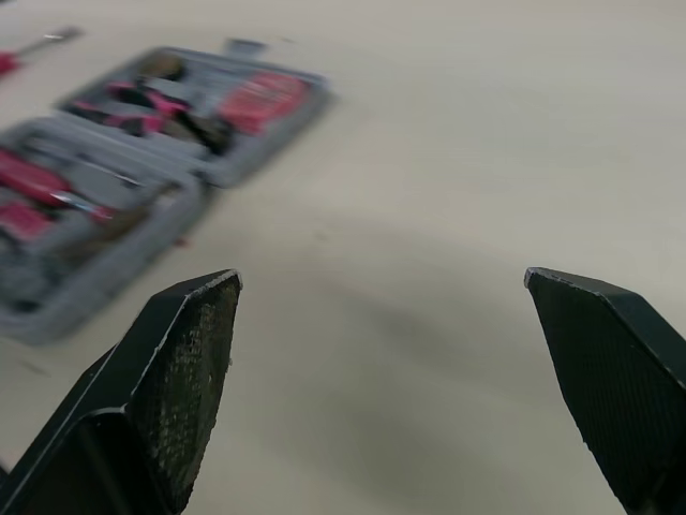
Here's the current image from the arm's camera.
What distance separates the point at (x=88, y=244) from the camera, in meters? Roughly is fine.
0.21
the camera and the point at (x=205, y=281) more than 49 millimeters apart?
Yes.
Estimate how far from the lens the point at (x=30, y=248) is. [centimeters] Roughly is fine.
22
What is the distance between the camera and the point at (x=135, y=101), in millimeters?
322
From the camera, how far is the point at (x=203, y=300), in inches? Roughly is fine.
3
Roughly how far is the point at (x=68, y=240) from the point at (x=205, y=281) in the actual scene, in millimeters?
182
